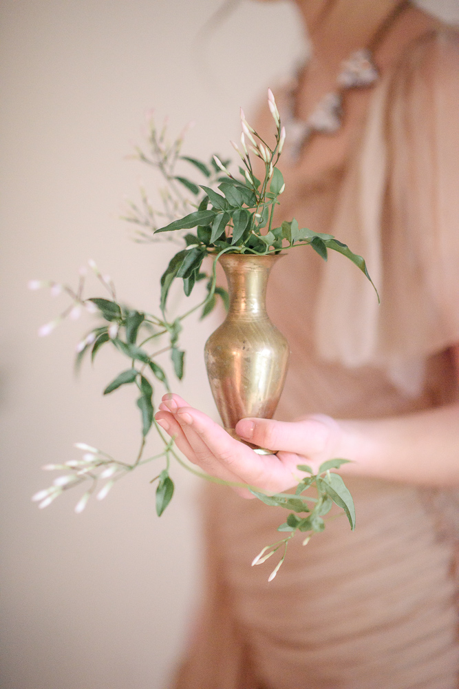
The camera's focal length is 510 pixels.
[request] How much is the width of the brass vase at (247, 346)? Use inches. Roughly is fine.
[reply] approximately 2 inches
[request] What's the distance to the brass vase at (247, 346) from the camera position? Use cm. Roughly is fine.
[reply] approximately 35 centimetres
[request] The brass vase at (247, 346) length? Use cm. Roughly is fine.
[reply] approximately 14 centimetres
